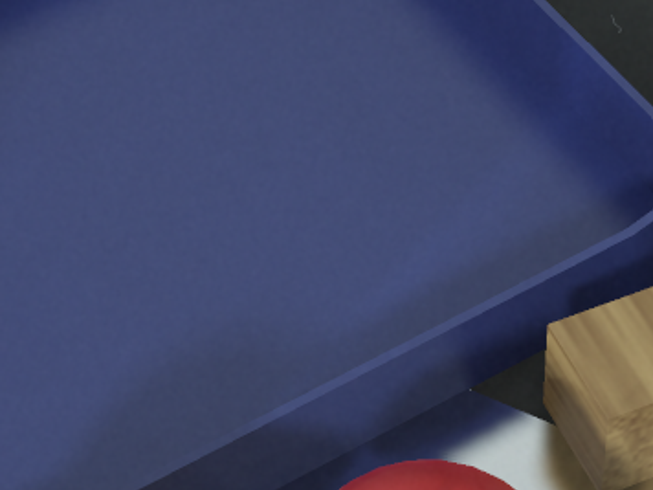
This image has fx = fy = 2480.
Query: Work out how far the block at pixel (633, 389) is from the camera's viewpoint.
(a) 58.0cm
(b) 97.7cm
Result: (a)
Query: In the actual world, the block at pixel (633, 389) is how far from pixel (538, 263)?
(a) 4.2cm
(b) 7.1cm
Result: (b)
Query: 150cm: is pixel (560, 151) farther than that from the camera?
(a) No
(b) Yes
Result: (a)
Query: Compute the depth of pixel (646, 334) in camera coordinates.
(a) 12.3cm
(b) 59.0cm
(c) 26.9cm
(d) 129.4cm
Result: (b)
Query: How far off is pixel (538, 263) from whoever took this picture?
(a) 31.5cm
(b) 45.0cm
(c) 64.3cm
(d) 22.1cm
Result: (c)
